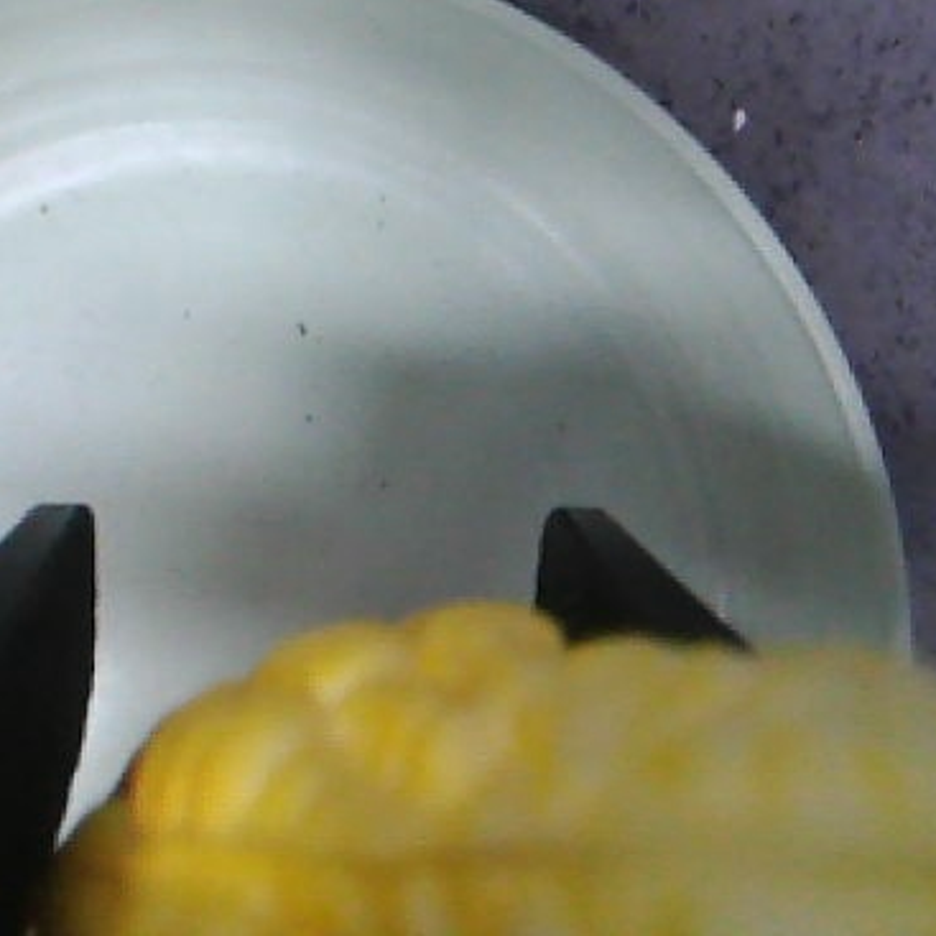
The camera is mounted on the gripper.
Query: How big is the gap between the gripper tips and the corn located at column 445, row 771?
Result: 1.7 inches
